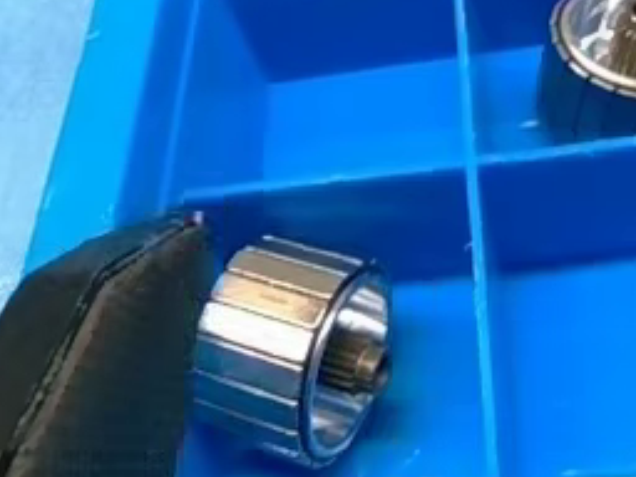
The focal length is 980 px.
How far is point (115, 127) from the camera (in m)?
0.156
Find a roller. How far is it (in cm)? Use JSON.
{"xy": [286, 349], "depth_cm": 15.0}
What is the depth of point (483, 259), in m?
0.150
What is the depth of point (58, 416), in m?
0.069
